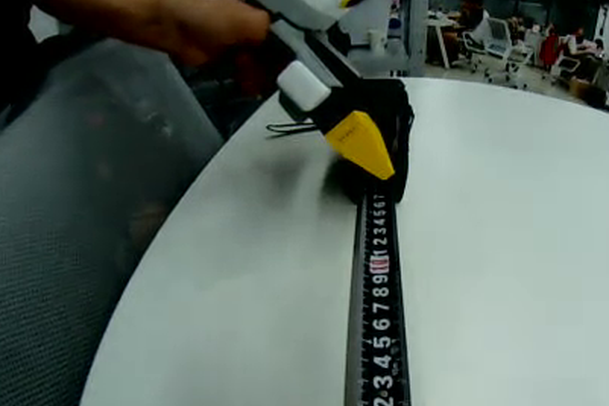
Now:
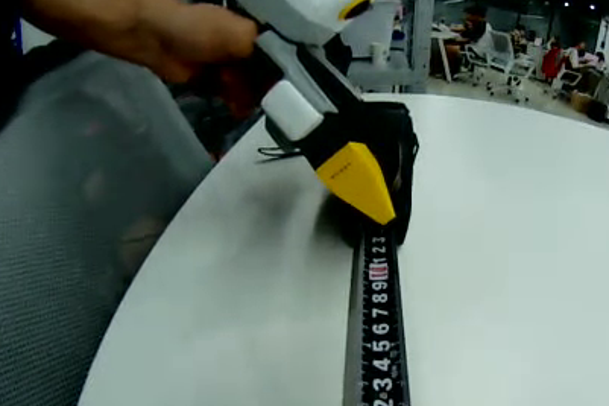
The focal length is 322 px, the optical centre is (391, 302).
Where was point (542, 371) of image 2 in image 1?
[533, 312]
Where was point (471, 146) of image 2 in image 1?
[466, 124]
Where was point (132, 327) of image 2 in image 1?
[150, 286]
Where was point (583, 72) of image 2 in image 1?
[582, 58]
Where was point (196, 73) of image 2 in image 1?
[213, 57]
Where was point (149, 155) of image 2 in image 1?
[162, 135]
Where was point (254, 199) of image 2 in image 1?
[263, 170]
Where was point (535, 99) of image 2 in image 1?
[533, 85]
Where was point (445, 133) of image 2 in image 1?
[444, 113]
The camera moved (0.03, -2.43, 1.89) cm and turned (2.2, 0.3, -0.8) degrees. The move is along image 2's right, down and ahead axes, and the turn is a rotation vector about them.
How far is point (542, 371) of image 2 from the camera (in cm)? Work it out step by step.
In image 1: (533, 312)
Lens distortion: too large to triangulate
Depth ≈ 16.1 cm
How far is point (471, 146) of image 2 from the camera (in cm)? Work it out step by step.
In image 1: (466, 124)
Lens distortion: too large to triangulate
Depth ≈ 34.3 cm
